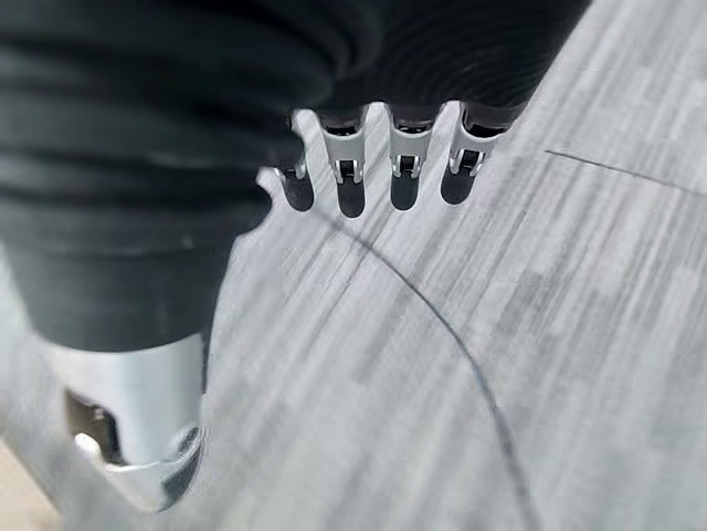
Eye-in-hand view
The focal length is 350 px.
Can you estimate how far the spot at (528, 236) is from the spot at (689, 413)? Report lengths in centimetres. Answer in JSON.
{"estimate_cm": 34}
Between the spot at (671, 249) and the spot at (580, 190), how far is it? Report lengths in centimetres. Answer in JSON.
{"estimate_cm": 17}
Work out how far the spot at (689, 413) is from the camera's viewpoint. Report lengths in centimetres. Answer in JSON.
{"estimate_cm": 47}
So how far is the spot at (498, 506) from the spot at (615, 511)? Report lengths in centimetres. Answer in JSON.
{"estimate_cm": 15}
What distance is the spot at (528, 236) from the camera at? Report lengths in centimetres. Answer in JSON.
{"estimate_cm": 62}
